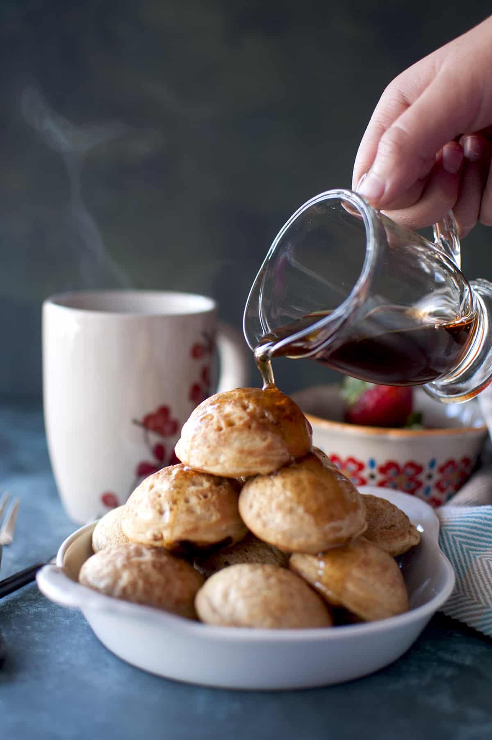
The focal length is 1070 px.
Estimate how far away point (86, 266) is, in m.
0.853
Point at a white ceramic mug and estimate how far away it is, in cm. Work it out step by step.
Pixel: (126, 385)
Endpoints: (62, 501), (182, 295)
Size in the image = √((182 - 62)² + (501 - 295)²) = 238 px
Real size ≈ 13.1 cm
Depth = focal length × real size / size in the image = 1070 × 13.1 / 238 = 58.9 cm
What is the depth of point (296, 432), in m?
0.415
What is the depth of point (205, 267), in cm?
84.3
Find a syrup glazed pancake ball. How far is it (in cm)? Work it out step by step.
Pixel: (260, 598)
Endpoints: (198, 593), (325, 606)
Size in the image = √((325 - 198)² + (606 - 593)²) = 128 px
Real size ≈ 4.5 cm
Depth = focal length × real size / size in the image = 1070 × 4.5 / 128 = 37.6 cm
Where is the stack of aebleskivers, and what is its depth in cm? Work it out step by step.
Pixel: (254, 528)
Endpoints: (103, 517), (414, 543)
Size in the image = √((414 - 103)² + (543 - 517)²) = 312 px
Real size ≈ 11.7 cm
Depth = focal length × real size / size in the image = 1070 × 11.7 / 312 = 40.1 cm
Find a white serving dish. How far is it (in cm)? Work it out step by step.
Pixel: (256, 646)
Endpoints: (43, 593), (446, 598)
Size in the image = √((446 - 43)² + (598 - 593)²) = 403 px
Real size ≈ 14.2 cm
Depth = focal length × real size / size in the image = 1070 × 14.2 / 403 = 37.7 cm
